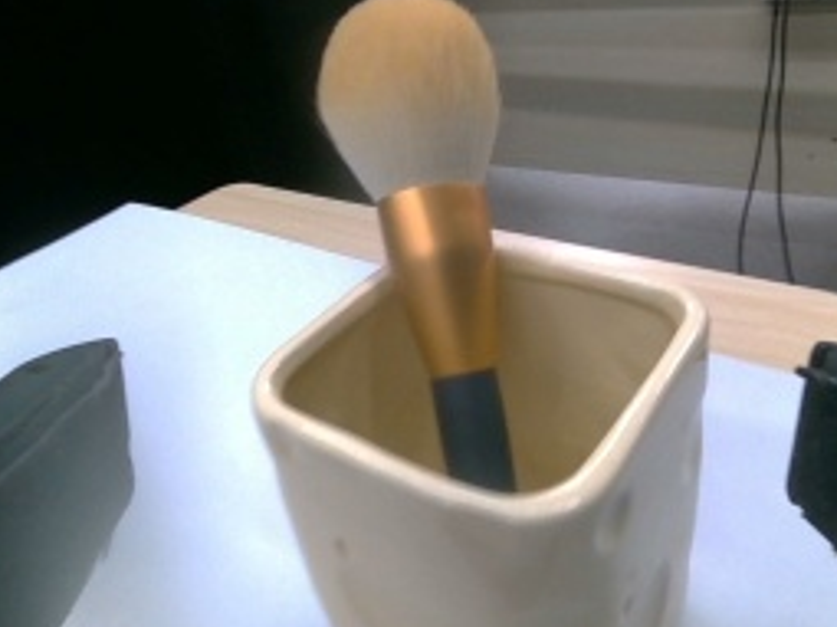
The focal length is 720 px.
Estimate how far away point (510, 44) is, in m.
1.423
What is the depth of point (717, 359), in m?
0.303
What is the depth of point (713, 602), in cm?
21.1
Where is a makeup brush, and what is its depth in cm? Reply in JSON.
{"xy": [405, 83], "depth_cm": 16.2}
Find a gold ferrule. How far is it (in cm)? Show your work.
Pixel: (434, 215)
Edge pixels: (430, 185), (456, 374)
Size in pixels = √((456 − 430)² + (374 − 185)²) = 191 px
Actual size ≈ 4.5 cm
Distance = focal length × actual size ÷ size in pixels = 720 × 4.5 ÷ 191 = 17.0 cm
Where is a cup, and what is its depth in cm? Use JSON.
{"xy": [503, 595], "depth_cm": 12.4}
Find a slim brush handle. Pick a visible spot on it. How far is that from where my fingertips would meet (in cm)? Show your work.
Where the fingertips would meet: pixel (449, 361), depth ≈ 11.2 cm
Slim brush handle: pixel (467, 402), depth ≈ 16.8 cm
Forward = object depth − fingertip depth = 16.8 − 11.2 = 5.6 cm
Right of the fingertips ≈ 0.9 cm
Down from the fingertips ≈ 1.3 cm
Distance = √(forward² + right² + down²) = √(5.6² + 0.9² + 1.3²) = 5.8 cm
